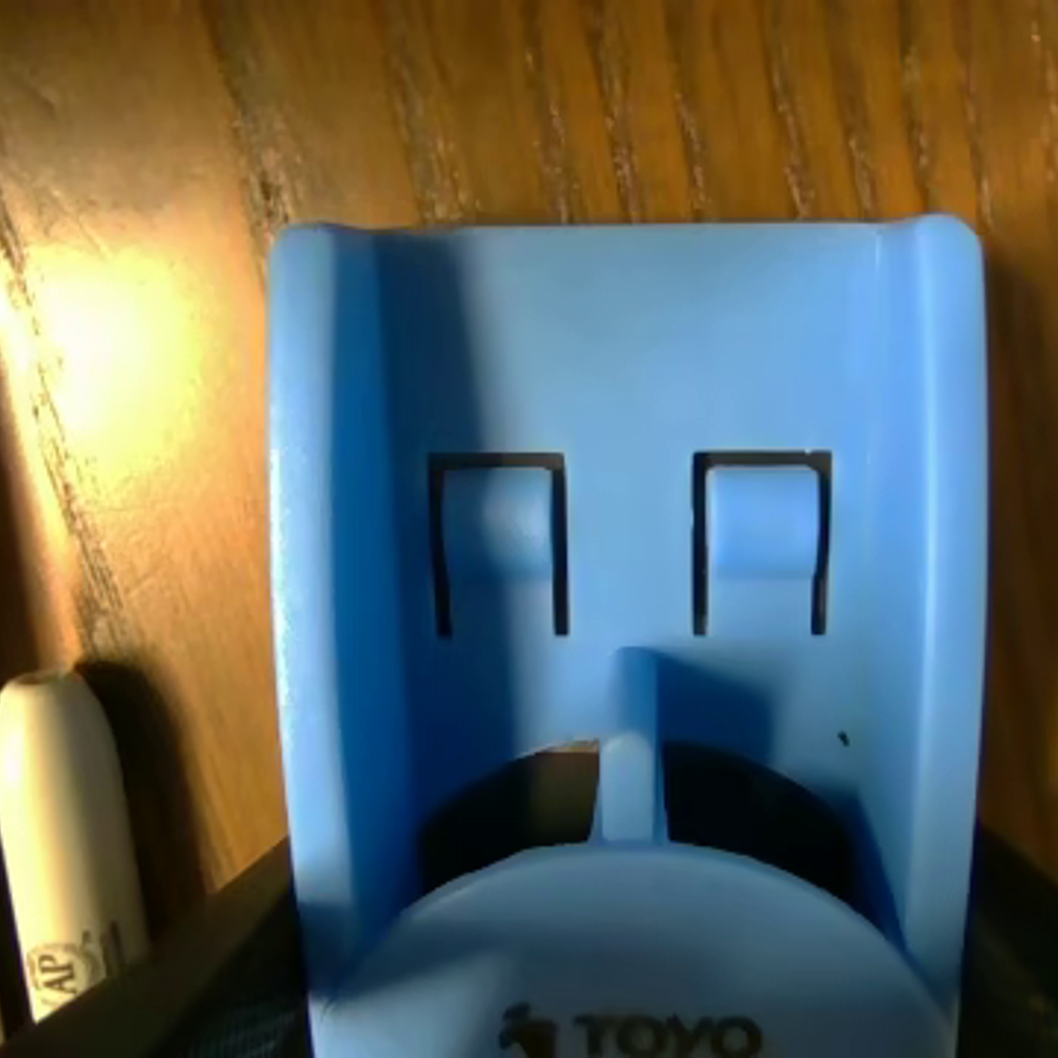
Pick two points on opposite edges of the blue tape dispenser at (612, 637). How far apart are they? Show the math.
True size ≈ 4.9 cm
Opposite edges: (277, 637), (985, 637)
Apparent size = 985 - 277 = 708 px
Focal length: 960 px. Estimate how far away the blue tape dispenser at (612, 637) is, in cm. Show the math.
Distance = focal length × true size / apparent size = 960 × 4.9 / 708 = 6.6 cm
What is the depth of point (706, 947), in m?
0.066
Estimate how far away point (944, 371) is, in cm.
6.6
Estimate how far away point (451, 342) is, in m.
0.073
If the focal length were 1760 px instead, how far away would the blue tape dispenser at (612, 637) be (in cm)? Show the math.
Distance = focal length × true size / apparent size = 1760 × 4.9 / 708 = 12.2 cm
